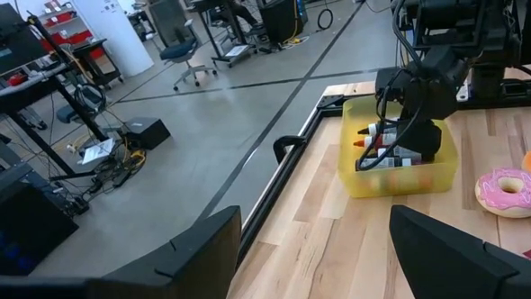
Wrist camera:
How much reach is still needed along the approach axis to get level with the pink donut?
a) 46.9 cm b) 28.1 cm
b) 28.1 cm
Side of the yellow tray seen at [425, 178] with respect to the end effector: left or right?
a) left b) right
b) right
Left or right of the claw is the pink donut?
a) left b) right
b) right
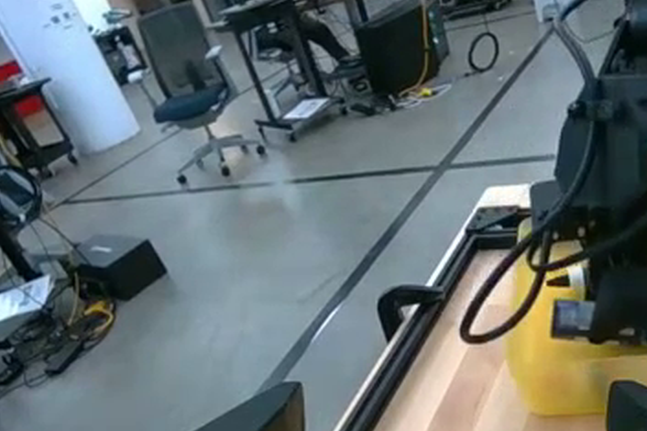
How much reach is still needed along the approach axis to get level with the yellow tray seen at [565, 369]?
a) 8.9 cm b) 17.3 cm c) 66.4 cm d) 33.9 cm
d) 33.9 cm
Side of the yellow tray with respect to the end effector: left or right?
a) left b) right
b) right
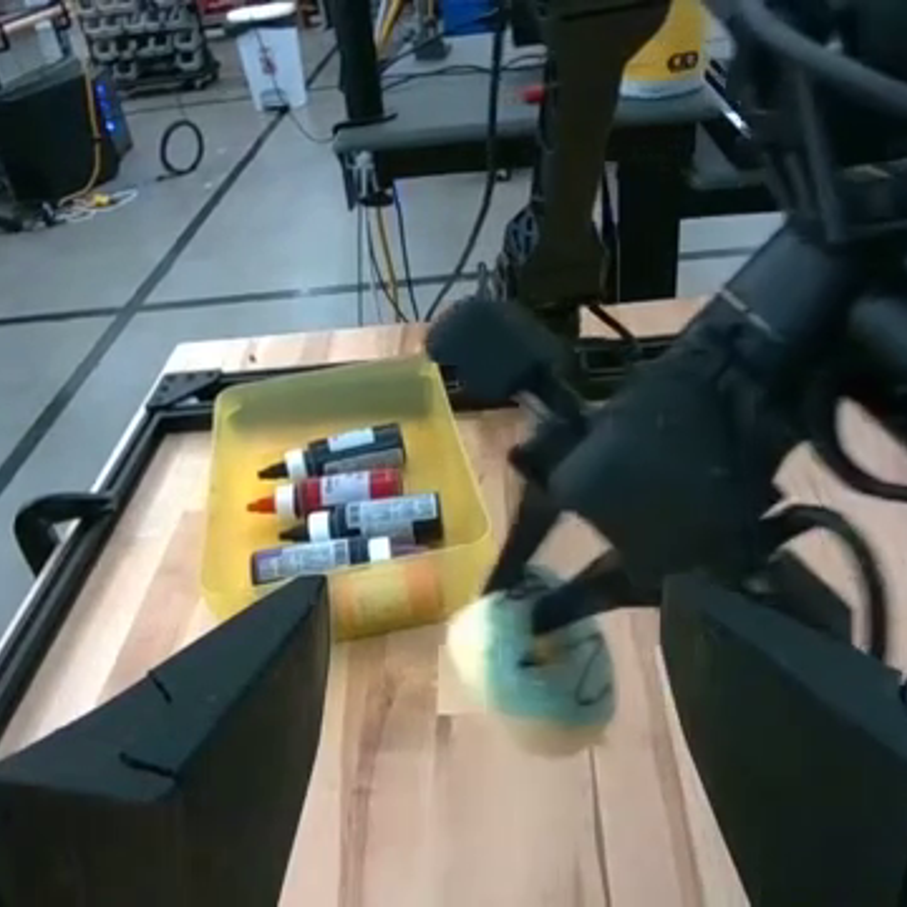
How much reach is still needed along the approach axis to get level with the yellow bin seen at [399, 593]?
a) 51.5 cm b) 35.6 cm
b) 35.6 cm
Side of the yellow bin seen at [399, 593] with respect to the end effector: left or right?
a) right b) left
b) left
